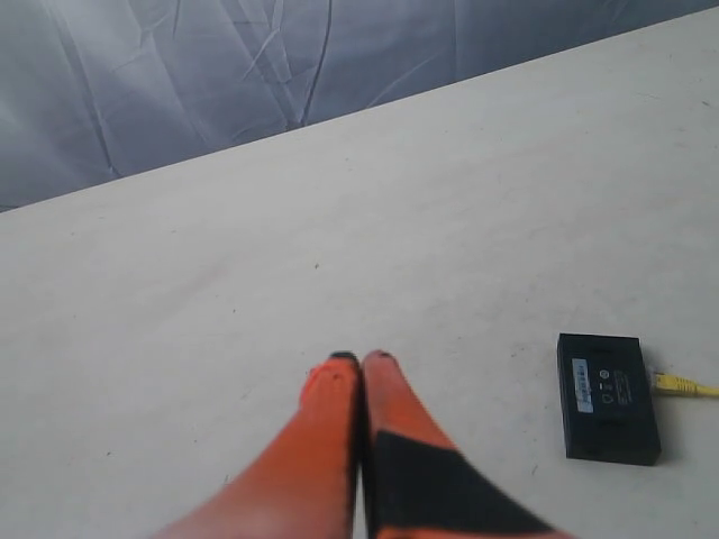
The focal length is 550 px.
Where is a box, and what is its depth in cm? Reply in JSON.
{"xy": [608, 396], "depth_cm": 36.5}
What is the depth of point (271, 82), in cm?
78.2
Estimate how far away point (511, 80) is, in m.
0.70
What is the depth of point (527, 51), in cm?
84.4
